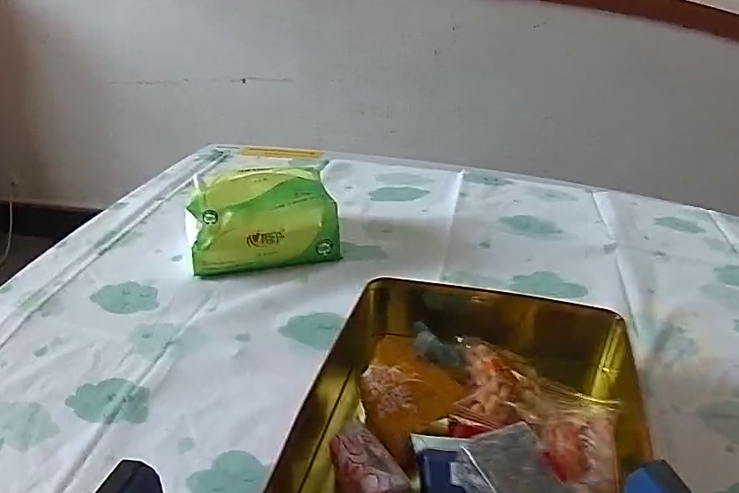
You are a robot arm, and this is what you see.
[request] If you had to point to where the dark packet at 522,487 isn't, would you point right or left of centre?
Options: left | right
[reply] left
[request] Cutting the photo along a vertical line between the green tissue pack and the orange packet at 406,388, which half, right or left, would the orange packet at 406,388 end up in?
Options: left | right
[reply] right
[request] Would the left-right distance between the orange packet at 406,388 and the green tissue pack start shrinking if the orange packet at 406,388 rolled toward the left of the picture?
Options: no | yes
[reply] yes
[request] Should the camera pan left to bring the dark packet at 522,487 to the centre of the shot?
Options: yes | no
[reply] no
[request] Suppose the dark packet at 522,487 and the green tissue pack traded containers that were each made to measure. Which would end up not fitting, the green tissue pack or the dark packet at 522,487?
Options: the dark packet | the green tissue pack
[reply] the green tissue pack
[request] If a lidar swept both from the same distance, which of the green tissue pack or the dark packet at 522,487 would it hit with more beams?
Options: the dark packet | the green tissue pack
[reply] the green tissue pack
